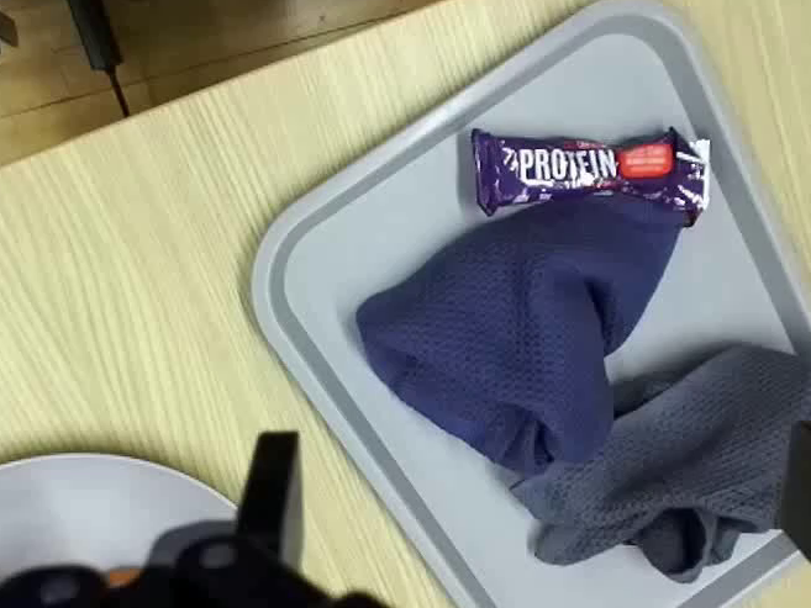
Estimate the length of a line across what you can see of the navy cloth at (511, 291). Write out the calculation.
Real size ≈ 14.3 cm
Opposite edges: (459, 437), (544, 204)
Size in pixels = sqrt((544 - 459)^2 + (437 - 204)^2) = 248 px
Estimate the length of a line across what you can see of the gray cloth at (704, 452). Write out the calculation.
Real size ≈ 18.5 cm
Opposite edges: (583, 559), (806, 363)
Size in pixels = sqrt((806 - 583)^2 + (559 - 363)^2) = 297 px
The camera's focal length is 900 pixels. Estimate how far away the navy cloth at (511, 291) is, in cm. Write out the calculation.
Distance from the camera = focal length * real size / size in pixels = 900 * 14.3 / 248 = 51.9 cm
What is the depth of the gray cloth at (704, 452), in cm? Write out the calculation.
Distance from the camera = focal length * real size / size in pixels = 900 * 18.5 / 297 = 56.1 cm
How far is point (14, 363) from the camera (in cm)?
50.2
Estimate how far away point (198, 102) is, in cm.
48.7
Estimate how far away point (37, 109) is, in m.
1.171
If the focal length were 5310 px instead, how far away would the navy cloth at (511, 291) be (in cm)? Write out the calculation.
Distance from the camera = focal length * real size / size in pixels = 5310 * 14.3 / 248 = 306.2 cm
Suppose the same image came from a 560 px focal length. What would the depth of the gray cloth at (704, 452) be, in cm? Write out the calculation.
Distance from the camera = focal length * real size / size in pixels = 560 * 18.5 / 297 = 34.9 cm
